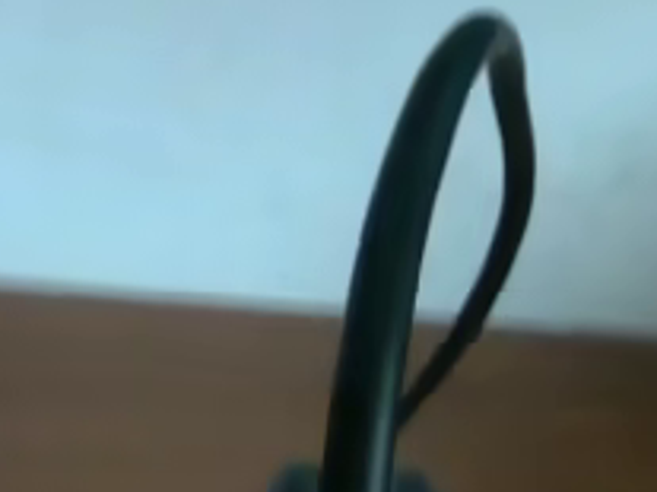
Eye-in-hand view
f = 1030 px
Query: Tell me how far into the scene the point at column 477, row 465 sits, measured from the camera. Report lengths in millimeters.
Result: 704 mm
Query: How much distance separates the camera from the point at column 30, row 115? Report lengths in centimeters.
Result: 52.9 cm
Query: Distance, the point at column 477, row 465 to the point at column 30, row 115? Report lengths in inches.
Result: 14.7 in
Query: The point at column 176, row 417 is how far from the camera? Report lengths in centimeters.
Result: 62.1 cm
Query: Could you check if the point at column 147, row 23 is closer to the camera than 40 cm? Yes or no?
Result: No
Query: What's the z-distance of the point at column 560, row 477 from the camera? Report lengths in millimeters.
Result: 731 mm
